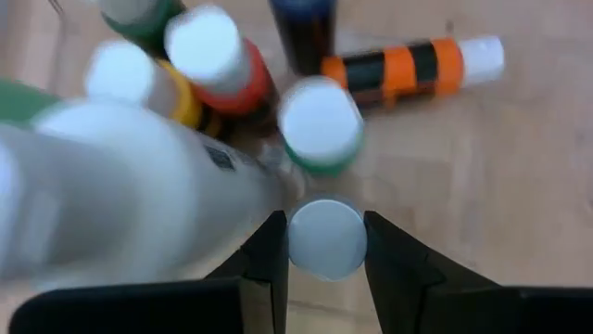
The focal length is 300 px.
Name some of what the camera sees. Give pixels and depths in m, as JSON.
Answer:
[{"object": "small paint bottle", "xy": [325, 238], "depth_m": 0.090}, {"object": "orange-and-black banded bottle", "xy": [407, 68], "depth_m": 0.162}, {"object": "large white bottle", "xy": [121, 189], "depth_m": 0.061}]

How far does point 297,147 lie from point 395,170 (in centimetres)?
11.3

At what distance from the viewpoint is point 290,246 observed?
0.08 meters

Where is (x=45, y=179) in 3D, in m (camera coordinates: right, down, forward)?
(-0.040, 0.001, 0.046)

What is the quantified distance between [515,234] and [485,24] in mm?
133

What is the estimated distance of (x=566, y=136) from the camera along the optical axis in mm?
182

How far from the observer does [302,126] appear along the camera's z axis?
0.317 feet

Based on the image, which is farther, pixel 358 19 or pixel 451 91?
pixel 358 19

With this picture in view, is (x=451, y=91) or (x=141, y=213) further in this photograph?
(x=451, y=91)

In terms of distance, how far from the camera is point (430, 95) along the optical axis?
0.602ft

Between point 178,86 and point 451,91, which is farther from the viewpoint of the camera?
point 451,91

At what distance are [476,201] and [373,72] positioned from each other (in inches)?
4.07

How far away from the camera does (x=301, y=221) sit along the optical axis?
0.09 m

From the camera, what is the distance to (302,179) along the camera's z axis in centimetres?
19.6

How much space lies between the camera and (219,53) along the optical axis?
104mm

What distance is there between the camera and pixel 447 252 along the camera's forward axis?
0.19 m

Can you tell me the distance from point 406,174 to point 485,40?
9.0cm

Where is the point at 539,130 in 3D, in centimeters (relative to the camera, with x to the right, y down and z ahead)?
(14.9, -2.5, 18.4)
